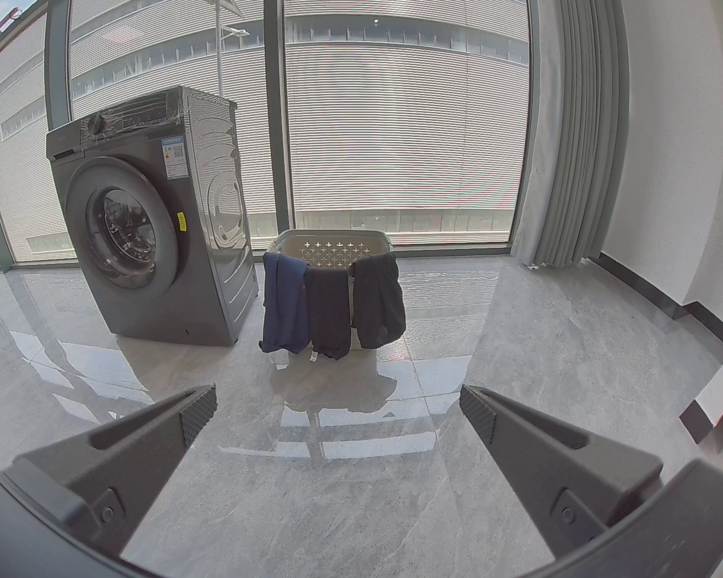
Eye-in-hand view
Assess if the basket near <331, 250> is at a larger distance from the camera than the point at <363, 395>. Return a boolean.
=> true
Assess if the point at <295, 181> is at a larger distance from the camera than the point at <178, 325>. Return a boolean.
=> true
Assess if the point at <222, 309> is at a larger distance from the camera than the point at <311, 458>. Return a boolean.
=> true
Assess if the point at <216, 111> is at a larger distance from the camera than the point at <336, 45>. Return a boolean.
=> false
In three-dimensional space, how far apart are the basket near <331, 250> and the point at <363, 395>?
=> roughly 50.8cm
